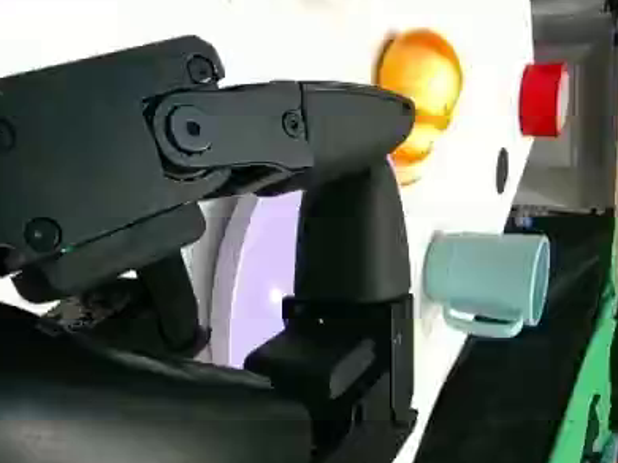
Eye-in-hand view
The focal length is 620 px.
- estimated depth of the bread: 41cm
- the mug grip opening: 11cm
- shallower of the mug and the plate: the plate
